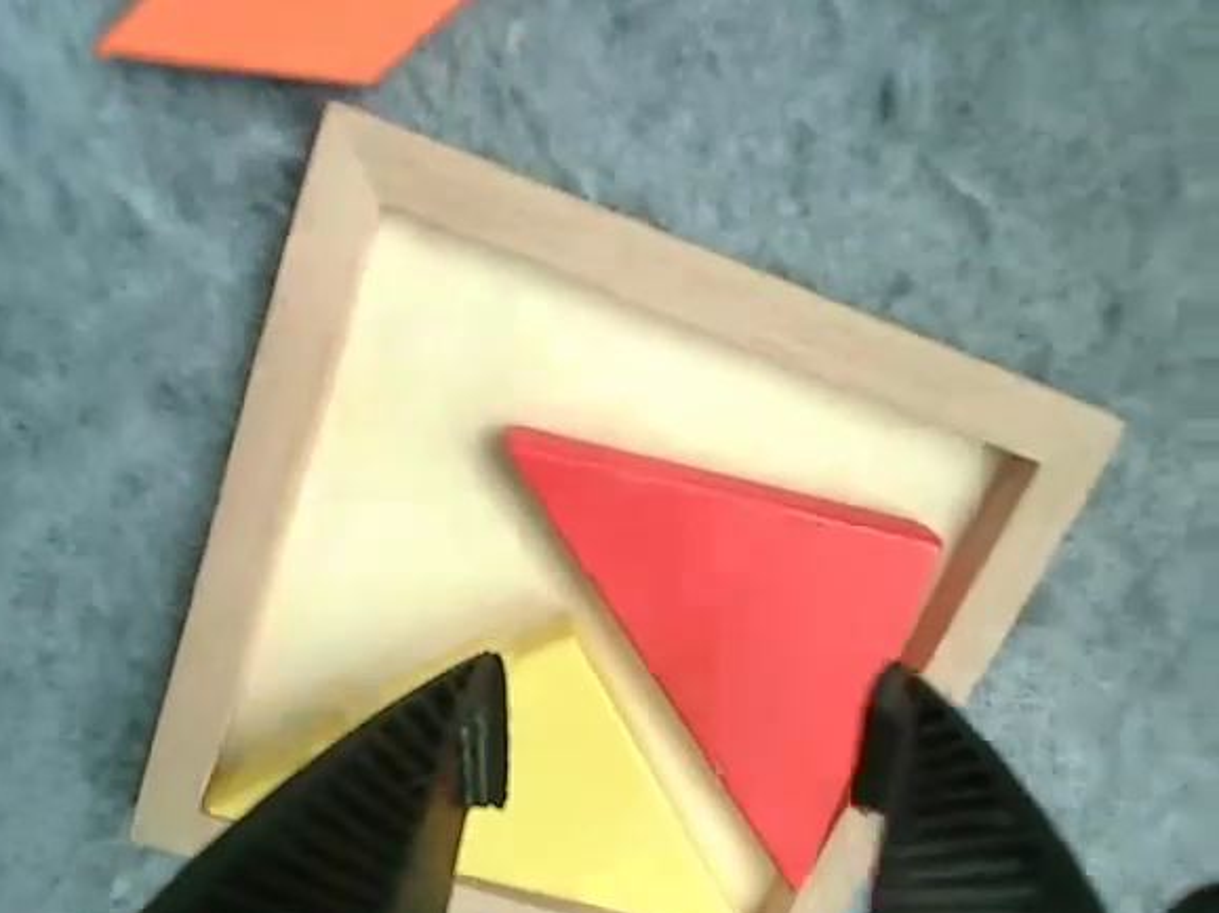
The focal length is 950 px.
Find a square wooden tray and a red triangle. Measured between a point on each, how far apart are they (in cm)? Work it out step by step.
Square wooden tray: at (1026, 451), depth ≈ 14.2 cm
Red triangle: at (765, 600), depth ≈ 14.7 cm
Offset in the image plane ≈ 4.4 cm
Depth offset = 14.7 - 14.2 = 0.5 cm
Total distance = sqrt(offset in the image plane^2 + depth offset^2) = sqrt(4.4^2 + 0.5^2) = 4.4 cm
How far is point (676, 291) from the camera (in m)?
0.132
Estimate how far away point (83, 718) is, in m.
0.158
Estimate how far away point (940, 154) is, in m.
0.136
